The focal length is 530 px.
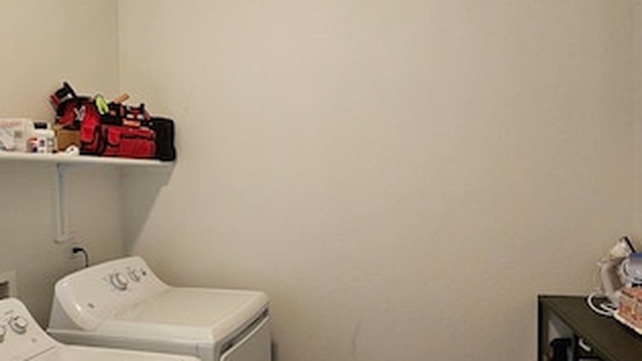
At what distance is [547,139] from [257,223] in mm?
1283

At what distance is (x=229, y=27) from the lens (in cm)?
251

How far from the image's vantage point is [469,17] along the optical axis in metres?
2.35

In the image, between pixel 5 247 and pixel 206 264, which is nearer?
pixel 5 247

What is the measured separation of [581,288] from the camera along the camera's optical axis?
2.31 metres

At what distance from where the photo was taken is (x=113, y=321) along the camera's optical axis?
5.89ft

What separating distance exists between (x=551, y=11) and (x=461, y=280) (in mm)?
1161

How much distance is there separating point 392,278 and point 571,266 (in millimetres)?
713

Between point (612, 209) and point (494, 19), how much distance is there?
904 mm

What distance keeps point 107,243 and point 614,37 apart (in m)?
2.35

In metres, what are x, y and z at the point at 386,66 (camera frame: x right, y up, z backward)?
(0.27, 0.50, -2.40)

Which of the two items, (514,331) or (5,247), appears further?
(514,331)

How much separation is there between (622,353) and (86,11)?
2396mm

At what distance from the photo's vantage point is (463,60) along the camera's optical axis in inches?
92.8

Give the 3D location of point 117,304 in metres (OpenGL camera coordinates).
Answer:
(-0.78, -0.48, -1.93)

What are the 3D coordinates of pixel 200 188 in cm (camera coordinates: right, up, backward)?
(-60, -4, -253)

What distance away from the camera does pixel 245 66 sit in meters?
2.50

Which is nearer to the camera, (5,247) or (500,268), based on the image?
(5,247)

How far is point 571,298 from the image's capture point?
225 cm

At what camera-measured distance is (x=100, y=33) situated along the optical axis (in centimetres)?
244

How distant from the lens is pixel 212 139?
8.27 ft
